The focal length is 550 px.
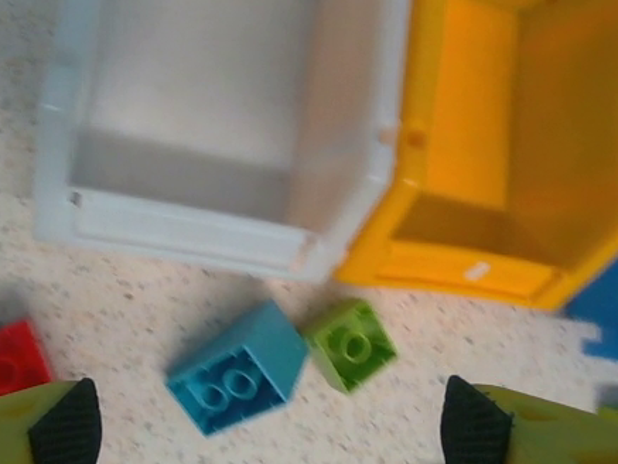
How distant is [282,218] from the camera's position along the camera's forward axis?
0.266m

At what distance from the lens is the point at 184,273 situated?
0.249m

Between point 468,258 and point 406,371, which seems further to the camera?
point 406,371

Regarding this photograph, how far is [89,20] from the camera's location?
16.6cm

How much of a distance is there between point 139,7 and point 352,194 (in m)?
0.136

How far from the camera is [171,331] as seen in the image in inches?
9.66

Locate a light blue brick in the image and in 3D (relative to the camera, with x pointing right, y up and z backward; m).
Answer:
(238, 374), at (-0.030, -0.060, -0.232)

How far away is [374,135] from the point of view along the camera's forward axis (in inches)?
7.86

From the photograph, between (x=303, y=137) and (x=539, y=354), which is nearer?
(x=303, y=137)

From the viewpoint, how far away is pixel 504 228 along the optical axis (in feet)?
1.022

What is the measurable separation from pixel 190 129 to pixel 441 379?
18.2cm

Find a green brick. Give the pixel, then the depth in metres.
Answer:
[350, 344], 0.261 metres

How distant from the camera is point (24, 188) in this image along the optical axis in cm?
22.4

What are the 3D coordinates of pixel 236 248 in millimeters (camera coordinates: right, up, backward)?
(-29, -6, -219)

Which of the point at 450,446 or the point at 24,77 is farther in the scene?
the point at 24,77

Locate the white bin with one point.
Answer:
(183,217)

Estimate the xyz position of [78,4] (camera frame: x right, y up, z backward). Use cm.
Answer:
(-7.3, 7.2, -16.5)

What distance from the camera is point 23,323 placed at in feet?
0.667

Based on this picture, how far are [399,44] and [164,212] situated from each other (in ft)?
0.353

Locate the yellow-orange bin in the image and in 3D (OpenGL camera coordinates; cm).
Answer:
[519, 98], at (11.7, 7.5, -31.3)

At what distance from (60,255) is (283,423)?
0.128 m
